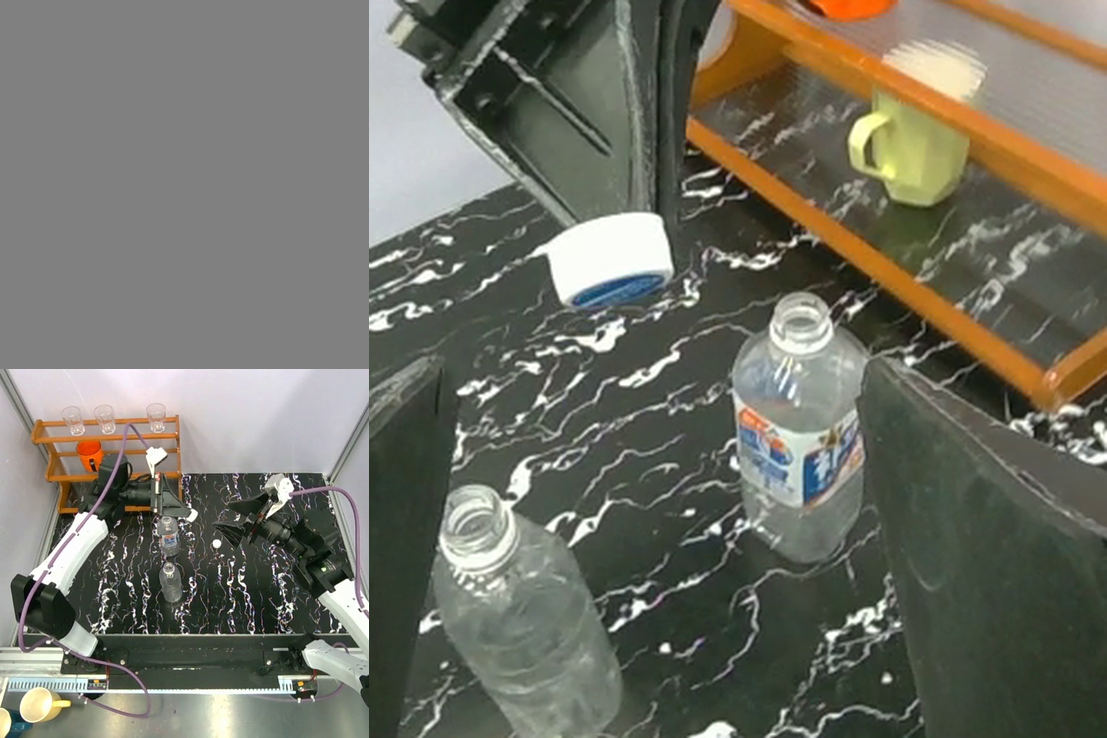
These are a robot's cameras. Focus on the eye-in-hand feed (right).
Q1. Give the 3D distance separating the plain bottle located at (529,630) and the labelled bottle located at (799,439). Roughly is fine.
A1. Best guess: 16 cm.

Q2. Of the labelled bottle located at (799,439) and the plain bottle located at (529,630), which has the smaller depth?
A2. The closer one is the plain bottle.

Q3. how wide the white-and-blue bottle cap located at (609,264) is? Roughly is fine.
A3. Close to 3 cm.

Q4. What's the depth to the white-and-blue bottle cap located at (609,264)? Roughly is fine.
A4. Roughly 21 cm.

